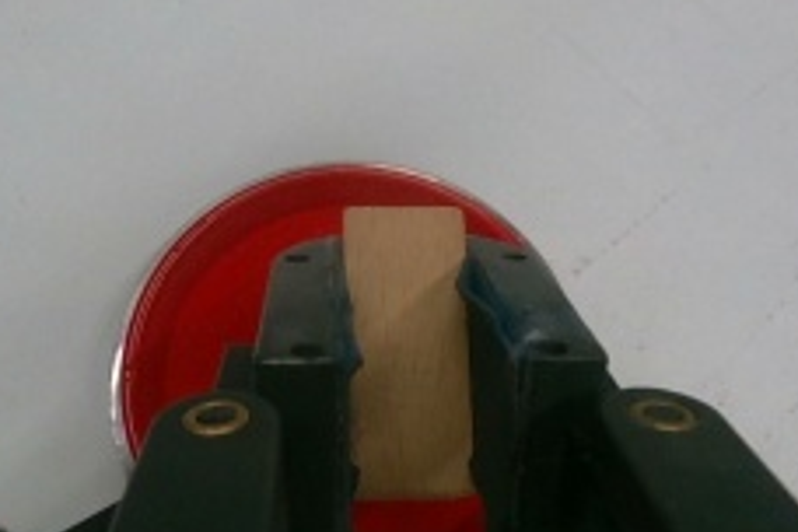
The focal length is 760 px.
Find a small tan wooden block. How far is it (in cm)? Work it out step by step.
Pixel: (404, 239)
Opposite edges: (402, 209), (413, 500)
Apparent span = √((413 - 402)² + (500 - 209)²) = 291 px
Physical span ≈ 3.9 cm
Depth = focal length · physical span / apparent span = 760 · 3.9 / 291 = 10.2 cm
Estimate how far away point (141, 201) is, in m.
0.150
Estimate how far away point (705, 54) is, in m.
0.163
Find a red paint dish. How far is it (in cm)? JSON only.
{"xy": [197, 309], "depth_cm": 13.2}
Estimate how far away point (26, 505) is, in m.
0.134
